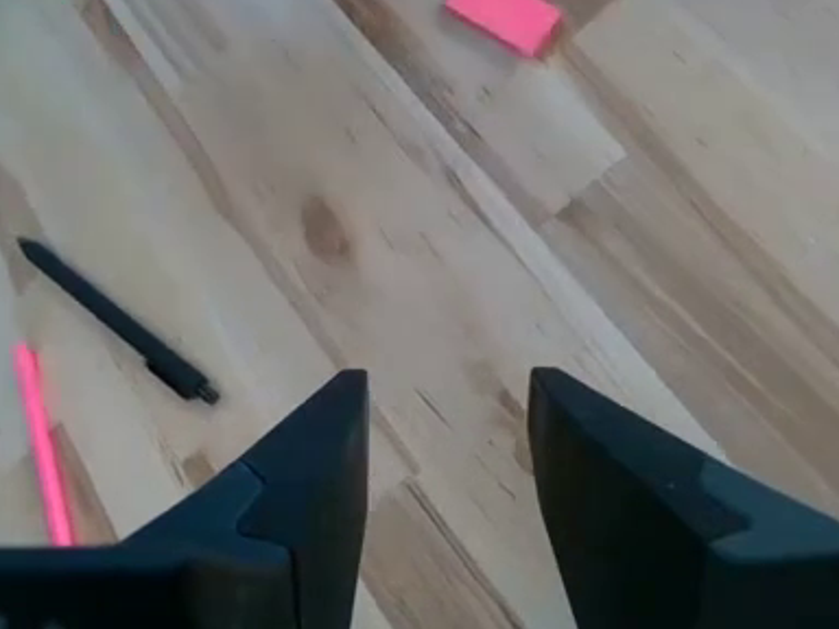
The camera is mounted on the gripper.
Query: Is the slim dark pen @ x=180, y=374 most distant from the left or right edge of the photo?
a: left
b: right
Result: b
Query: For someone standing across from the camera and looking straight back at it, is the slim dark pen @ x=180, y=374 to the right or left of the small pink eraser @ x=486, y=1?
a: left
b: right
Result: b
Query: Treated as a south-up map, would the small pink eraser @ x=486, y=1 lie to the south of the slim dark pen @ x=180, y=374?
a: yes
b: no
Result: a
